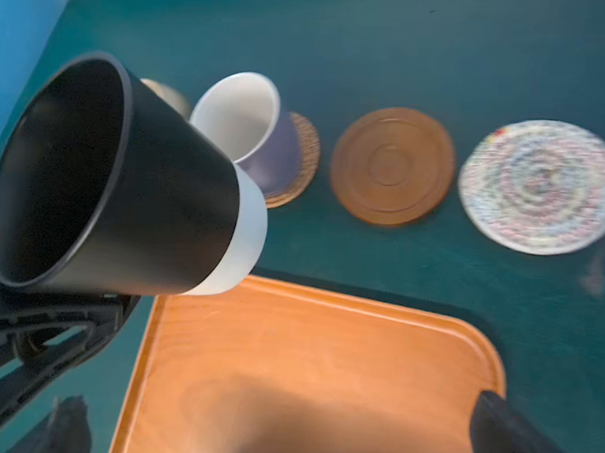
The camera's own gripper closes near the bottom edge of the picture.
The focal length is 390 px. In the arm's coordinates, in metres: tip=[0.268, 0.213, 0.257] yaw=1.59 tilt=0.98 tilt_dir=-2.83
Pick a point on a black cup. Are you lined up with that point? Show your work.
Black cup: pixel (119, 179)
Spot straight below the gripper: (394, 402)
Gap right in the image: about -0.046 m
Gap up in the image: about 0.064 m
Image right, in the arm's axes = (cos(yaw), sin(yaw)) = (cos(1.59), sin(1.59)) = (-0.019, 1.000)
Image up, in the arm's axes = (-sin(yaw), cos(yaw)) = (-1.000, -0.019)
Move = gap right * image right + gap up * image up = -0.046 * (-0.019, 1.000) + 0.064 * (-1.000, -0.019) = (-0.063, -0.047) m
Goal = tip + move = (0.268, 0.213) + (-0.063, -0.047) = (0.205, 0.166) m
Distance to move = sqrt((-0.063)^2 + (-0.047)^2) = 0.079 m
Lined up (within 0.02 m)? 0.079 >= 0.02, so no
